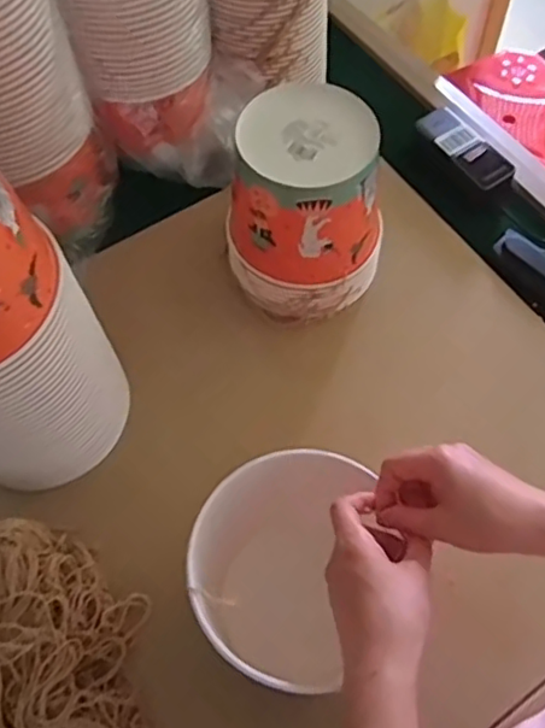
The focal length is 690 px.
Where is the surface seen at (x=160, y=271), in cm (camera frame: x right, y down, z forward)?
(-14.3, -12.3, 88.6)

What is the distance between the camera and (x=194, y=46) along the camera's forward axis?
693mm

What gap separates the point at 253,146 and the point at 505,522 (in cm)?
36.6

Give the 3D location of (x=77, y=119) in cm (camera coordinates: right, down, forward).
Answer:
(-19.1, -24.3, 66.5)

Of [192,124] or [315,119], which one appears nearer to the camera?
[315,119]

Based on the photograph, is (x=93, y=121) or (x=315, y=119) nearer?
(x=315, y=119)

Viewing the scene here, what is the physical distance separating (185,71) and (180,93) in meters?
0.050

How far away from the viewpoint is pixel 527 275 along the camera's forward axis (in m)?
0.744

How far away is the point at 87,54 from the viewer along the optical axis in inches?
26.03

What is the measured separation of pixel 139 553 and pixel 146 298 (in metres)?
0.306

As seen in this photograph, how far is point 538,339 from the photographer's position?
731 millimetres

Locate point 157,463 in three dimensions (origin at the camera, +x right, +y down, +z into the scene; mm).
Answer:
(-133, 111, 823)

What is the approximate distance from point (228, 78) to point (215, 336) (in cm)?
32.4

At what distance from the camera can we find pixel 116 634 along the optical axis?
604 mm

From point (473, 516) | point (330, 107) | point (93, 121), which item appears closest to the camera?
point (473, 516)

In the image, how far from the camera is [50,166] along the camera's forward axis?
686mm

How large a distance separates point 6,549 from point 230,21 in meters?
0.587

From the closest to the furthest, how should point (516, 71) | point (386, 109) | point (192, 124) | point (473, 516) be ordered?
point (473, 516) → point (192, 124) → point (386, 109) → point (516, 71)

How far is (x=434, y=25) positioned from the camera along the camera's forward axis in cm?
125.2

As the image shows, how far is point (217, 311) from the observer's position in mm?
910

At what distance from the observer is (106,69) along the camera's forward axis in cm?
67.5

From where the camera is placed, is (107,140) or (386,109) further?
(386,109)

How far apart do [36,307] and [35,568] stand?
231 millimetres
